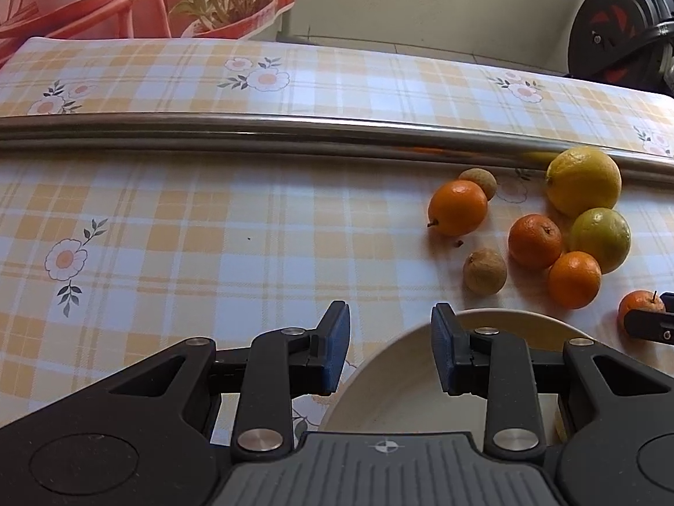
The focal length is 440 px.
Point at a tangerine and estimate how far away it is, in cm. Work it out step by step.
Position in the image: (458, 206)
Opposite edges: (428, 208), (487, 208)
Size in the image = 487 - 428 = 59 px
Actual size ~ 3.9 cm
Depth = focal length * actual size / size in the image = 440 * 3.9 / 59 = 29.1 cm
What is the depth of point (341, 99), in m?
0.370
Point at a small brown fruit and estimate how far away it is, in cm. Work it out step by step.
Position in the image: (484, 268)
Opposite edges: (485, 248), (485, 295)
Size in the image = 295 - 248 = 47 px
Actual size ~ 2.8 cm
Depth = focal length * actual size / size in the image = 440 * 2.8 / 47 = 26.2 cm
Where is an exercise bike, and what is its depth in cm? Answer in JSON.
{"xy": [632, 35], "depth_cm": 103.2}
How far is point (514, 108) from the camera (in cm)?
41.9
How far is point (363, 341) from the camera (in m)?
0.230
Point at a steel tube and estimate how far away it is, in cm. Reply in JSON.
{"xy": [139, 132], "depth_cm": 27.0}
